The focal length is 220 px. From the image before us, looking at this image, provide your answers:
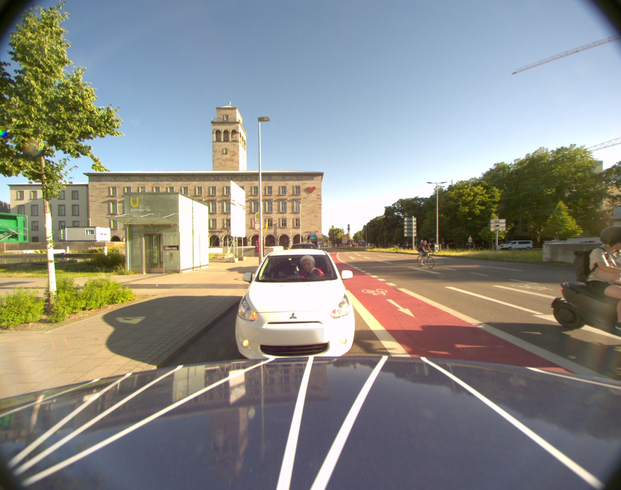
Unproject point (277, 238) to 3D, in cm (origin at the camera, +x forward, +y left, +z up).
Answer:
(5598, 887, 232)

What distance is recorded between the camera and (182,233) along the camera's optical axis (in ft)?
38.4

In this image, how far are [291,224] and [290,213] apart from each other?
111 inches

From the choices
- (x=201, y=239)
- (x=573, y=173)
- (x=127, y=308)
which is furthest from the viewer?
(x=573, y=173)

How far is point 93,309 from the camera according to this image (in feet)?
16.3

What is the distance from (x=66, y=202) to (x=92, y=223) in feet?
39.8

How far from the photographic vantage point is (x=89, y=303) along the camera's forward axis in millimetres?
4899

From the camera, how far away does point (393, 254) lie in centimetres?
2900

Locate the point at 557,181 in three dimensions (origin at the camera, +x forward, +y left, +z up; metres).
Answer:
(53.46, -60.29, 16.13)

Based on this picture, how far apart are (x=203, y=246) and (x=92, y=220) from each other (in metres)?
63.9

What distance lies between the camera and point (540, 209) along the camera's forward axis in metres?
50.4

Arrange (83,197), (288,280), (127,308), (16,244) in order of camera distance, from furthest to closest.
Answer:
1. (83,197)
2. (16,244)
3. (127,308)
4. (288,280)

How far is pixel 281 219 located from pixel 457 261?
4398cm

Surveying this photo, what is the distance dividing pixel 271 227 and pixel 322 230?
13096mm

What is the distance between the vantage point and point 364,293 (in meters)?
7.31

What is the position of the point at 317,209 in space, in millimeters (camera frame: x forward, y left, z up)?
(56000, -1404, 9624)

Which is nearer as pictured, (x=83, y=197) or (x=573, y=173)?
(x=573, y=173)

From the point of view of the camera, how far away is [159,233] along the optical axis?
11.3 m

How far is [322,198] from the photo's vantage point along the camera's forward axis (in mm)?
56148

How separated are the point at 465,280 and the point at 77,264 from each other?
76.2ft

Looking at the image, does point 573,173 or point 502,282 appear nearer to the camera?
point 502,282

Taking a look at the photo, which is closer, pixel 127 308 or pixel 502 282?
pixel 127 308

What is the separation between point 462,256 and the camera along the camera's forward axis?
18.9m
